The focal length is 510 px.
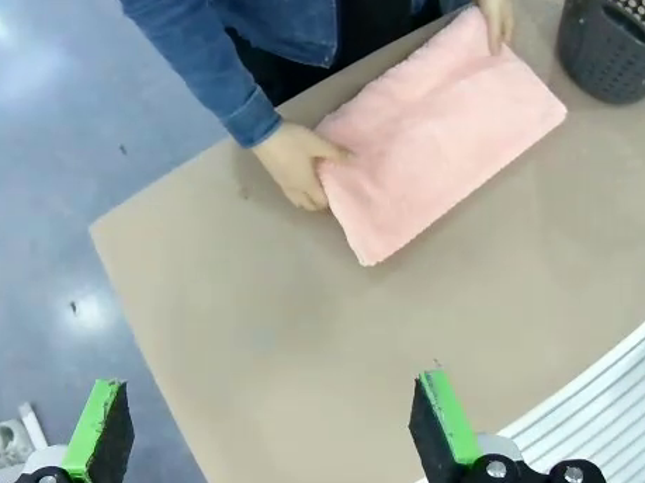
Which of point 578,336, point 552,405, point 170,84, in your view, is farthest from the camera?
point 170,84

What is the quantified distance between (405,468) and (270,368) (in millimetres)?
241

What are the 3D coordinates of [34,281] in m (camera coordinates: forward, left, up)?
(1.738, 1.102, -0.154)

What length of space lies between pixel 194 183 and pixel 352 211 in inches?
10.61

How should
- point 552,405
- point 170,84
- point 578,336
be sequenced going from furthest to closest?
point 170,84
point 552,405
point 578,336

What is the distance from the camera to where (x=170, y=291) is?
0.753m

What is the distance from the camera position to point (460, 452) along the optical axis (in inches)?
4.06

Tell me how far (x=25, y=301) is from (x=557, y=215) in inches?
71.69

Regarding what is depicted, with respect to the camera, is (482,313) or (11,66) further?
(11,66)

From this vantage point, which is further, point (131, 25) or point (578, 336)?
point (131, 25)

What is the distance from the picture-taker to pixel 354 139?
0.742m

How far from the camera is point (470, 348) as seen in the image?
69.4 centimetres

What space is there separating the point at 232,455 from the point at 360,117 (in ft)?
1.746

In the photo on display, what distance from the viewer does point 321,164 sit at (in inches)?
27.06

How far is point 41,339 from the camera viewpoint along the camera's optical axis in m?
1.687

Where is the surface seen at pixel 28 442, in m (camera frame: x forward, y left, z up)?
(1.558, 1.069, -0.751)

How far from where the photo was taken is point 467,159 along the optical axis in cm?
72.5

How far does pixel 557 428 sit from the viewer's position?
78.4 centimetres

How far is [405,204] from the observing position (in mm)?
712

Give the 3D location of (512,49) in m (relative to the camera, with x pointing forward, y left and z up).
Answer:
(0.792, -0.329, 0.325)

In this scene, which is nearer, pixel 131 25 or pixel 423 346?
pixel 423 346

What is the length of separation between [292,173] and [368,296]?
20.6 cm

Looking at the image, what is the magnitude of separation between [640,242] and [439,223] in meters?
0.335
